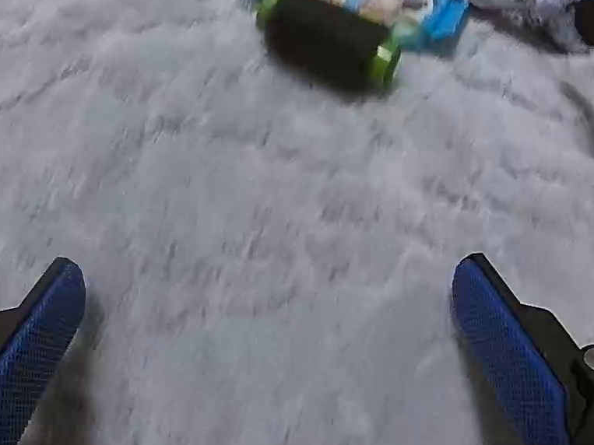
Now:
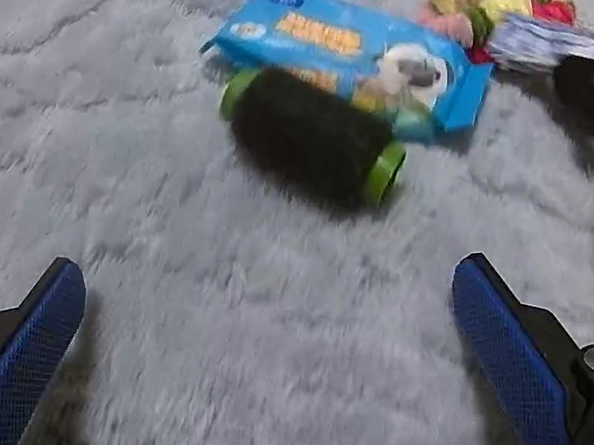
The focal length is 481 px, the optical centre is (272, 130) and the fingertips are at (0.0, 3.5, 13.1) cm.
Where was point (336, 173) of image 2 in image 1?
[347, 56]
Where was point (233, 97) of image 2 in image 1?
[266, 9]
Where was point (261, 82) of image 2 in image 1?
out of view
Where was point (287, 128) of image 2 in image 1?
[309, 28]
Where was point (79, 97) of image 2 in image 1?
[134, 23]
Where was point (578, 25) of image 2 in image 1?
out of view
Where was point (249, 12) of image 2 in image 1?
out of view
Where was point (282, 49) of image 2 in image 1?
out of view
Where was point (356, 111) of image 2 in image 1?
[362, 19]
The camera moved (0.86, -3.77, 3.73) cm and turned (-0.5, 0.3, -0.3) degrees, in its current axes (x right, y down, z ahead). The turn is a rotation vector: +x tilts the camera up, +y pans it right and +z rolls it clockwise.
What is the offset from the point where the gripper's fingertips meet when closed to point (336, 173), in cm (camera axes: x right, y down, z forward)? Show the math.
Match in image 1: (347, 56)
Lens distortion: small
Corrected for the turn = (347, 56) rotated by (0.5, -0.3, 0.3) degrees = (345, 52)
Parallax in y = 52 − 173 = -121 px
Pixels from centre = 52 − 130 = -78 px
Depth = (focal length × move down − pixels from centre × move ahead) / parallax = (481 × (-3.77) − (-78) × 3.73) / (-121) = (-1813.37 − (-290.94)) / (-121) = -1522.43 / (-121) = 12.6 cm
Right of the camera = (x − centre x) × depth / focal length = (336 − 272) × 12.6 / 481 = 1.7 cm
Down from the camera = (y − centre y) × depth / focal length = (173 − 130) × 12.6 / 481 = 1.1 cm
Offset = (right, down, depth) − fingertips = (1.7, 1.1, 12.6) − (0.0, 3.5, 13.1) = (1.7, -2.4, -0.5) cm
Is that point where the fingertips would close? no
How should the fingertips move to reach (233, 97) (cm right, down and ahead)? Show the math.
Match in image 1: (266, 9)
Lens distortion: small
Corrected for the turn = (266, 9) rotated by (0.5, -0.3, 0.3) degrees = (264, 4)
Parallax in y = 4 − 97 = -93 px
Pixels from centre = 4 − 130 = -126 px
Depth = (focal length × move down − pixels from centre × move ahead) / parallax = (481 × (-3.77) − (-126) × 3.73) / (-93) = (-1813.37 − (-469.98)) / (-93) = -1343.39 / (-93) = 14.4 cm
Right of the camera = (x − centre x) × depth / focal length = (233 − 272) × 14.4 / 481 = -1.2 cm
Down from the camera = (y − centre y) × depth / focal length = (97 − 130) × 14.4 / 481 = -1.0 cm
Offset = (right, down, depth) − fingertips = (-1.2, -1.0, 14.4) − (0.0, 3.5, 13.1) = (-1.2, -4.5, 1.3) cm
Is that point where the fingertips would close? no
